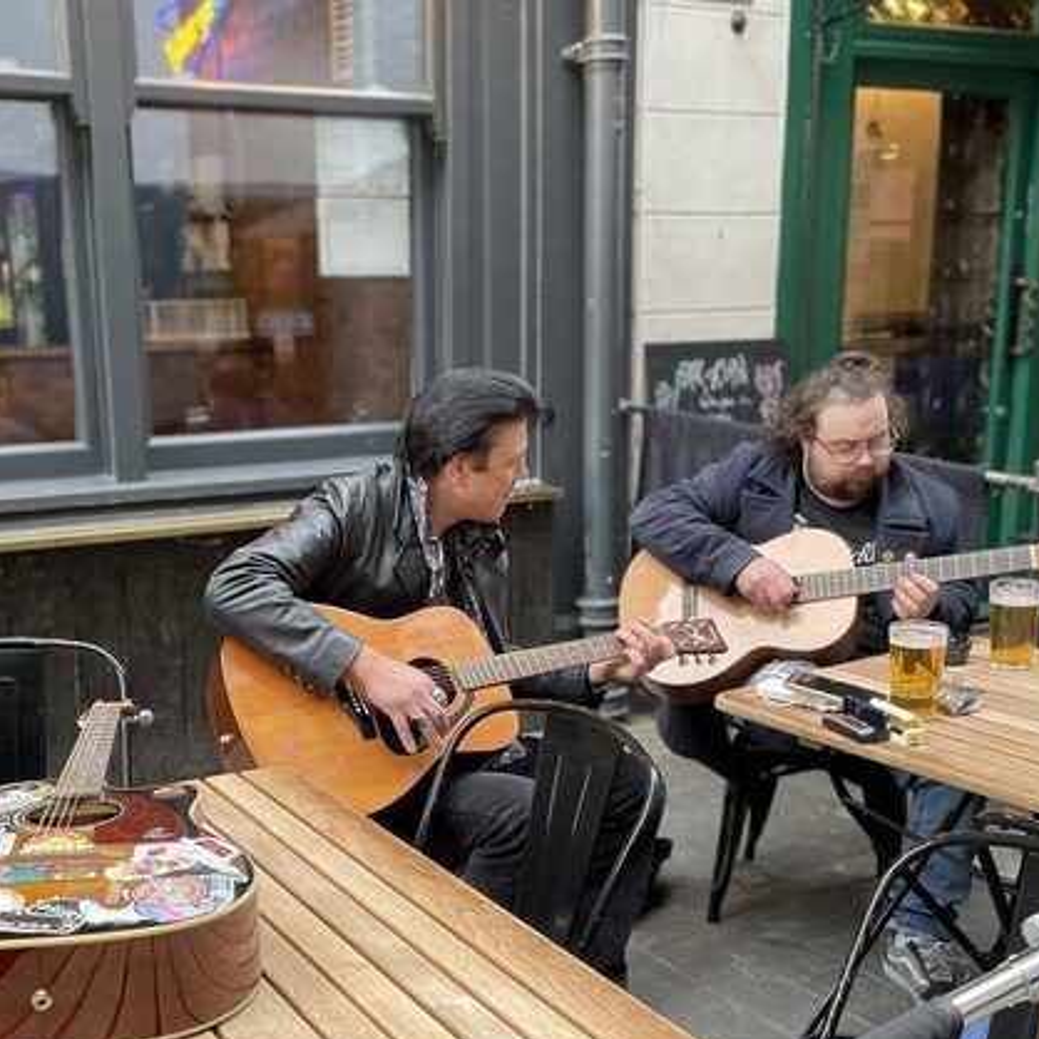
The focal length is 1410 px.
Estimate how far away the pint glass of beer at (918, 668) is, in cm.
276.2
